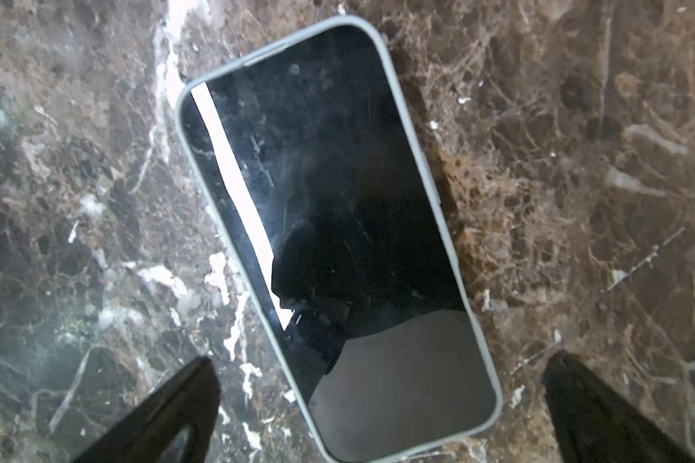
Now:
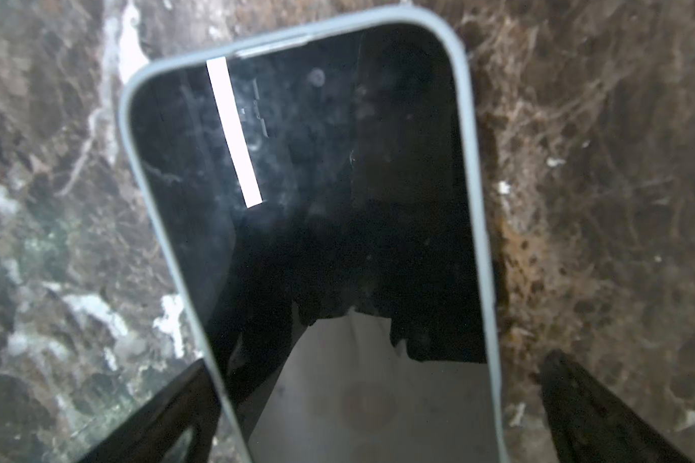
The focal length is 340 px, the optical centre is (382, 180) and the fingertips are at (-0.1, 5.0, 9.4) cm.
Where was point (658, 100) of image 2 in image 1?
[520, 45]
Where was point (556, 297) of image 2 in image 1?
[489, 198]
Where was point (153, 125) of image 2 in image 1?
[195, 121]
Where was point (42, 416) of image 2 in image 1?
[126, 378]
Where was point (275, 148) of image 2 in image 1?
[275, 119]
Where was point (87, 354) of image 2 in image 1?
[157, 316]
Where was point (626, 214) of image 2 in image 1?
[521, 126]
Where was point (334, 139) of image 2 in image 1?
[312, 106]
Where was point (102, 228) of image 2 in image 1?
[163, 211]
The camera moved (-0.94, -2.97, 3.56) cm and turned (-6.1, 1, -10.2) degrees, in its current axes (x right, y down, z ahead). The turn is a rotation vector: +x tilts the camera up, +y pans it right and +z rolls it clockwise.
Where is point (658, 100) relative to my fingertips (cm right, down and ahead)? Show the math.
Match in image 1: (520, 45)
Lens distortion: small
Without the rotation = (520, 45) rotated by (6.1, -1, 10.2) degrees = (545, 30)
Disparity in x = 545 - 658 = -113 px
Pixels from centre = 545 - 382 = 163 px
Depth = (focal length * move right - pixels from centre * move ahead) / disparity = (340 * (-0.94) - 163 * 3.56) / (-113) = (-319.6 - 580.28) / (-113) = -899.88 / (-113) = 8.0 cm
Right of the camera = (x - centre x) * depth / focal length = (658 - 382) * 8.0 / 340 = 6.5 cm
Down from the camera = (y - centre y) * depth / focal length = (100 - 180) * 8.0 / 340 = -1.9 cm
From the fingertips = (right, down, depth) - fingertips = (6.5, -1.9, 8.0) - (-0.1, 5.0, 9.4) = (6.6, -6.9, -1.4) cm
Between the fingers? no
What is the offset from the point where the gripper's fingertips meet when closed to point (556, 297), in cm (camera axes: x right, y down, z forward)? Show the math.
Match in image 1: (489, 198)
Lens distortion: small
Without the rotation = (489, 198) rotated by (6.1, -1, 10.2) degrees = (481, 180)
Disparity in y = 180 - 297 = -117 px
Pixels from centre = 180 - 180 = 0 px
Depth = (focal length * move down - pixels from centre * move ahead) / disparity = (340 * (-2.97) - 0 * 3.56) / (-117) = (-1009.8 - 0) / (-117) = -1009.8 / (-117) = 8.6 cm
Right of the camera ~ 4.4 cm
Down from the camera ~ 2.8 cm
From the fingertips = (right, down, depth) - fingertips = (4.4, 2.8, 8.6) - (-0.1, 5.0, 9.4) = (4.5, -2.2, -0.8) cm
Between the fingers? no
